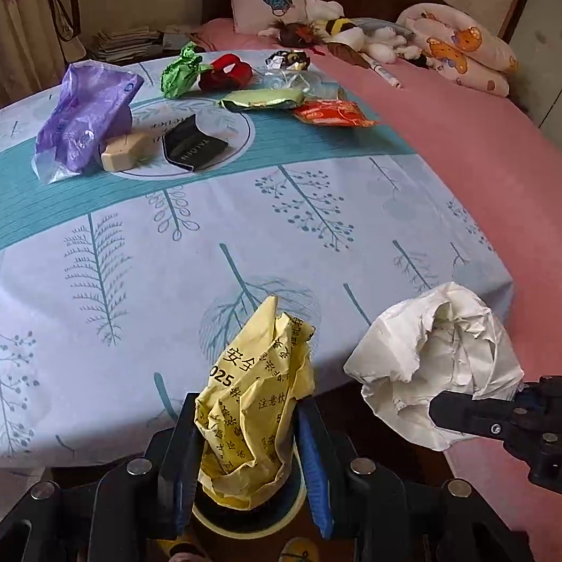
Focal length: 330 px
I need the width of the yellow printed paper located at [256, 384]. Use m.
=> 0.030 meters
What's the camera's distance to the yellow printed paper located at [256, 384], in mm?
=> 103 millimeters
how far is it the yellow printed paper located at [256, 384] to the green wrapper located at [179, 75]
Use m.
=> 0.456 meters
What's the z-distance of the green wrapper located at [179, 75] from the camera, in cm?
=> 35.3 centimeters
